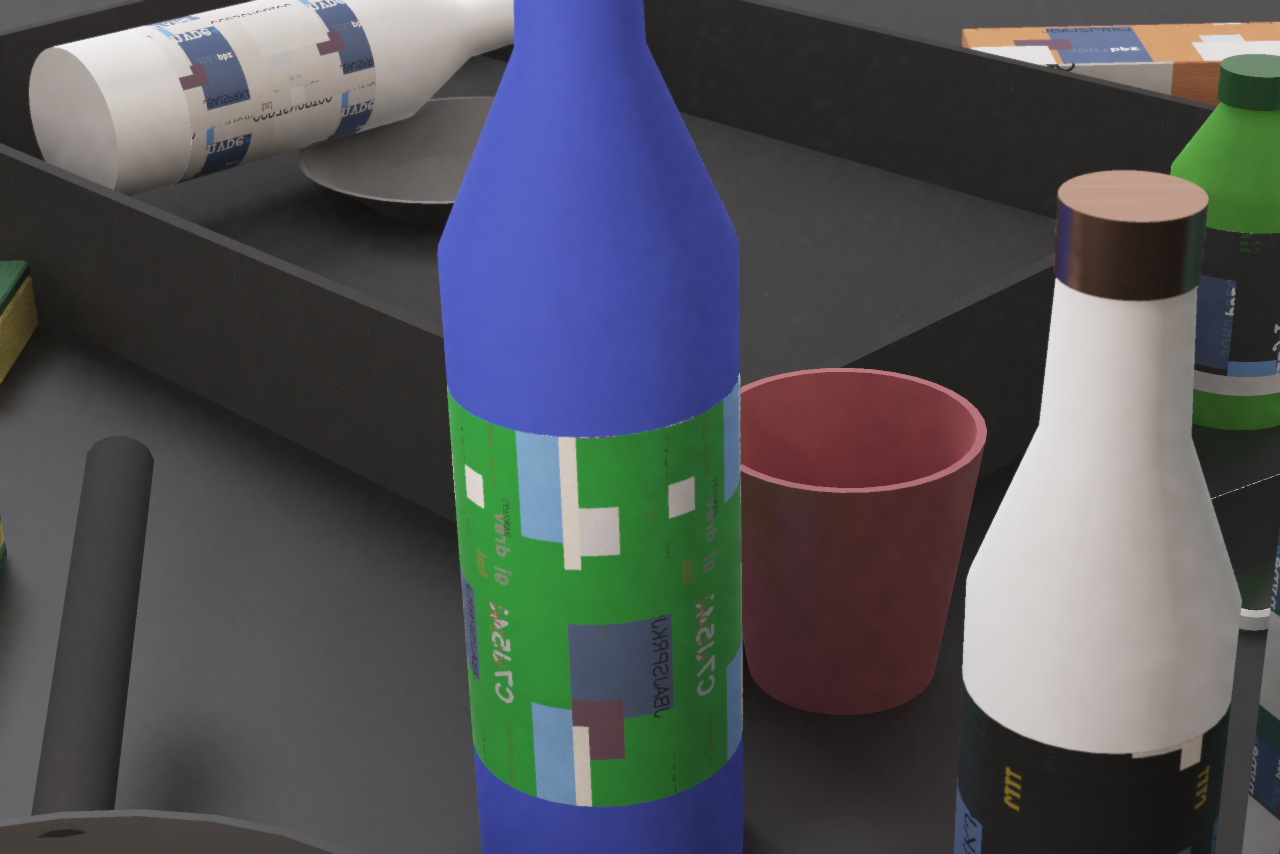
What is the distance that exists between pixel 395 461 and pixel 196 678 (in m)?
0.138

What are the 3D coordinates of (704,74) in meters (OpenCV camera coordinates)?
(0.035, -0.194, 1.202)

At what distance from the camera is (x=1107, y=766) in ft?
1.547

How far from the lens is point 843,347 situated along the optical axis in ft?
3.064

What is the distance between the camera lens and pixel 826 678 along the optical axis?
682 millimetres

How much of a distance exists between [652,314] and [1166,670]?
147 mm

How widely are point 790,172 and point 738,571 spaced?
57.6 centimetres

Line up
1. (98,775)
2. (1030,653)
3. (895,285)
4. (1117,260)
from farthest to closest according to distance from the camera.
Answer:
(895,285), (98,775), (1030,653), (1117,260)

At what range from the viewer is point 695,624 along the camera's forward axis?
22.40 inches

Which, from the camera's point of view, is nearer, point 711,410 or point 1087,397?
point 1087,397

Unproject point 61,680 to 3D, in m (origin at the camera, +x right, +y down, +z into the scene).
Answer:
(-0.165, 0.072, 0.623)

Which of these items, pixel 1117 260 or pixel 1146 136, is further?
pixel 1146 136

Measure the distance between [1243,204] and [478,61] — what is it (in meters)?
0.614

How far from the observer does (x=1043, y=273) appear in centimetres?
81.8

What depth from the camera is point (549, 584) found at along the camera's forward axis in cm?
55.5

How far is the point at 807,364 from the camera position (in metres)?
0.919

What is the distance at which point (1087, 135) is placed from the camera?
3.385 feet
